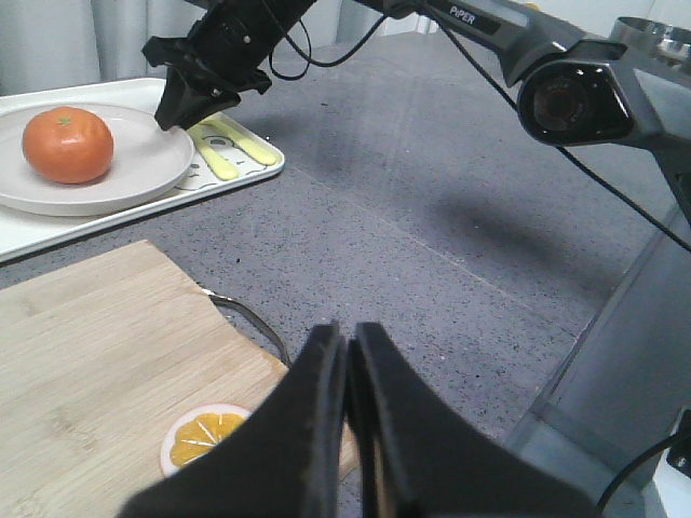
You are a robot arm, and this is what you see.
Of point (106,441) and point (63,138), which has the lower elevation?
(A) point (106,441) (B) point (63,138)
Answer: (A)
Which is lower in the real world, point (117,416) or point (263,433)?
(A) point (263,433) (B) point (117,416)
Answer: (B)
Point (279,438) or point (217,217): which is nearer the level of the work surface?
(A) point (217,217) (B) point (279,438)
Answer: (A)
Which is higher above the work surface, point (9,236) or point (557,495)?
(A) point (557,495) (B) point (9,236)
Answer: (A)
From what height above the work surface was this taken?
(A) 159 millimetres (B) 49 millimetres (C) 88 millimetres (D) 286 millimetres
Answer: (D)
